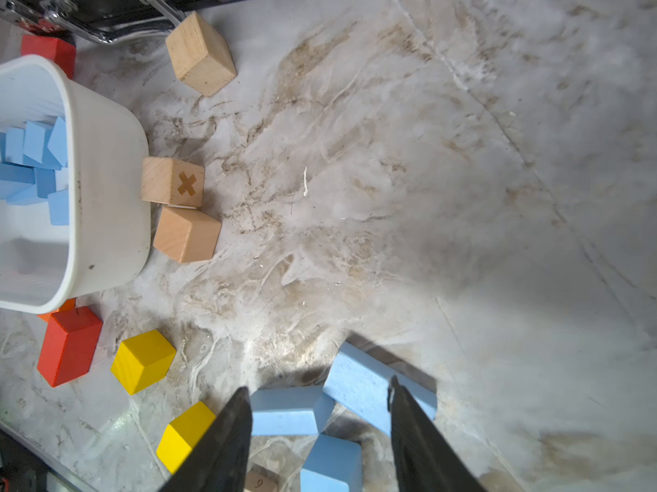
How far across, left or right, is the white tray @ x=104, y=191 from the jaws?
[A] left: 6in
[B] right: 6in
A
find the forward offset of the white tray from the fingertips along the tool axis
[A] 3in
[B] 2in
[C] 5in
C
